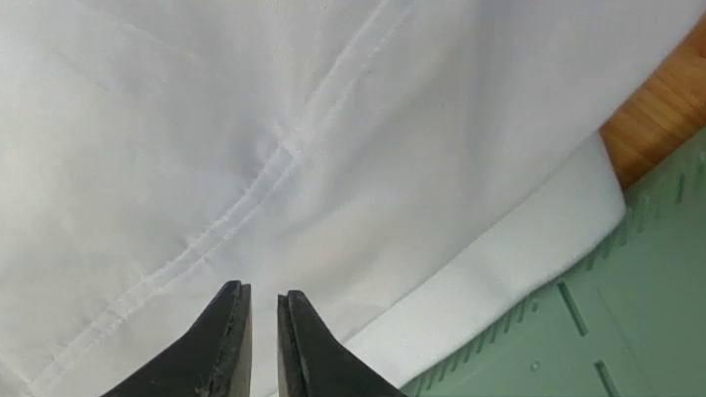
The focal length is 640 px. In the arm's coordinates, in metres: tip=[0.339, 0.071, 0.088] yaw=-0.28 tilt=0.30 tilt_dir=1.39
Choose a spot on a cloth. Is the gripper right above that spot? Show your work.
Cloth: pixel (42, 98)
Where the gripper would land: (270, 166)
Error right in the picture ≈ -0.073 m
Error up in the picture ≈ 0.020 m
Picture right, in the arm's axes = (cos(yaw), sin(yaw)) = (cos(-0.28), sin(-0.28)) = (0.961, -0.276)
Picture up, in the arm's axes = (-sin(yaw), cos(yaw)) = (0.276, 0.961)
Move = error right × picture right + error up × picture up = -0.073 × (0.961, -0.276) + 0.020 × (0.276, 0.961) = (-0.065, 0.039) m
Goal = tip + move = (0.339, 0.071) + (-0.065, 0.039) = (0.274, 0.110) m
Length of the move = √((-0.065)² + 0.039²) = 0.076 m
Lined up (within 0.02 m)? 0.076 ≥ 0.02, so no
